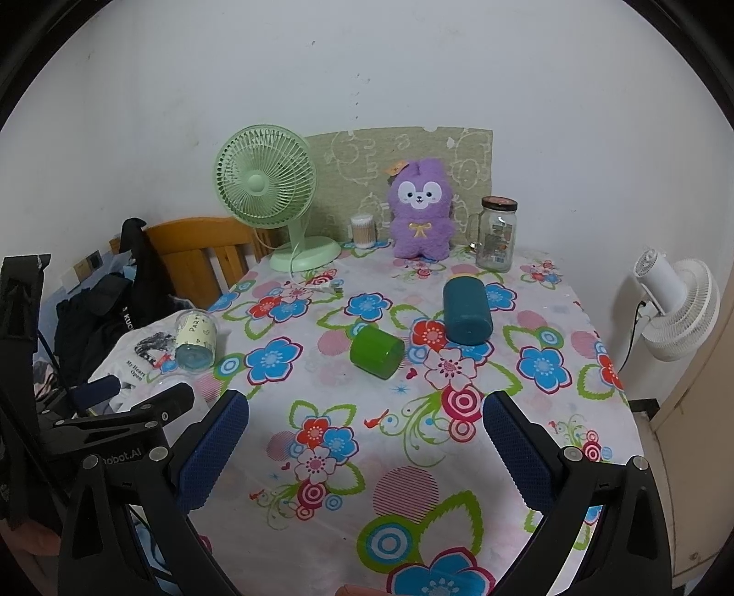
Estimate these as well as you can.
The 3D distance between the surface at (257,341) and the surface at (393,477) comes to 29.2 centimetres.
The surface at (393,477) is at a depth of 23.1 centimetres.
The estimated depth of the surface at (525,282) from the camera is 48.5 centimetres.
The surface at (546,319) sits 38.9 centimetres from the camera.
Ranking the surface at (281,135) and the surface at (349,370) by depth, the farther comes out as the surface at (281,135).
From the look of it, the surface at (425,82) is 45.5 centimetres from the camera.
